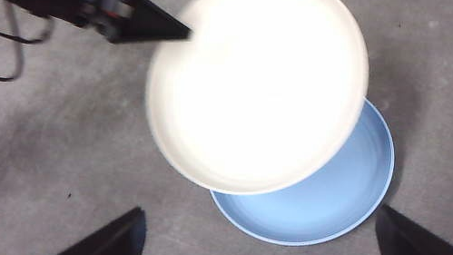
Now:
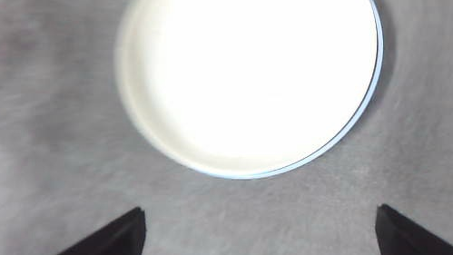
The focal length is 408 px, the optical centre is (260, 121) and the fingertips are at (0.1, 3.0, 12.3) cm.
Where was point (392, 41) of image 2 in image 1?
[401, 161]
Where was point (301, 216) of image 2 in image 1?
out of view
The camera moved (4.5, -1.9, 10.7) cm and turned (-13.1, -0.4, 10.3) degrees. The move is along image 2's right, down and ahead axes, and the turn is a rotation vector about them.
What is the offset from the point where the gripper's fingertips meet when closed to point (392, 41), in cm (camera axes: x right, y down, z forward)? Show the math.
Match in image 1: (401, 161)
Lens distortion: small
Corrected for the turn = (401, 161) rotated by (13.1, 0.4, -10.3) degrees = (402, 41)
Parallax in x = 402 - 392 = 10 px
Pixels from centre = 402 - 260 = 142 px
Depth = (focal length * move right - pixels from centre * move ahead) / parallax = (408 * 4.5 - 142 * 10.7) / 10 = (1836 - 1519.4) / 10 = 316.6 / 10 = 31.7 cm
Right of the camera = (x - centre x) * depth / focal length = (392 - 260) * 31.7 / 408 = 10.3 cm
Down from the camera = (y - centre y) * depth / focal length = (41 - 121) * 31.7 / 408 = -6.2 cm
Offset = (right, down, depth) - fingertips = (10.3, -6.2, 31.7) - (0.1, 3.0, 12.3) = (10.2, -9.2, 19.4) cm
Between the fingers? no
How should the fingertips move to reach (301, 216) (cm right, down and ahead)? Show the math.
Match in image 1: out of view, so can't triangulate
Depth by eye ≈ 30.1 cm
Right of the camera = (x - centre x) * depth / focal length = (301 - 260) * 30.1 / 408 = 3.0 cm
Down from the camera = (y - centre y) * depth / focal length = (216 - 121) * 30.1 / 408 = 7.0 cm
Offset = (right, down, depth) - fingertips = (3.0, 7.0, 30.1) - (0.1, 3.0, 12.3) = (2.9, 4.0, 17.8) cm
Between the fingers? no
